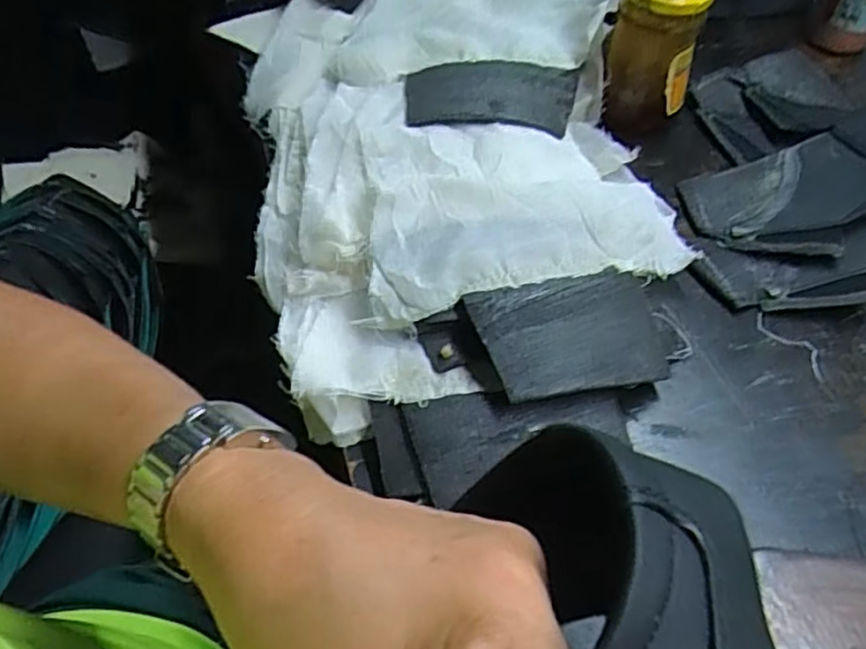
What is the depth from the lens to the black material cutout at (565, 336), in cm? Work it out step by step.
Edge pixels: (486, 351), (654, 322)
Real size across the line of sight: about 8.8 cm
Apparent size = sqrt((654 - 486)^2 + (351 - 322)^2) = 170 px
Focal length: about 680 px
Depth = focal length * real size / apparent size = 680 * 8.8 / 170 = 35.2 cm
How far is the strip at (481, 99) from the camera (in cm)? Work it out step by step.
Edge pixels: (405, 89), (574, 103)
Real size across the line of sight: about 11.2 cm
Apparent size = sqrt((574 - 405)^2 + (103 - 89)^2) = 170 px
Depth = focal length * real size / apparent size = 680 * 11.2 / 170 = 44.8 cm
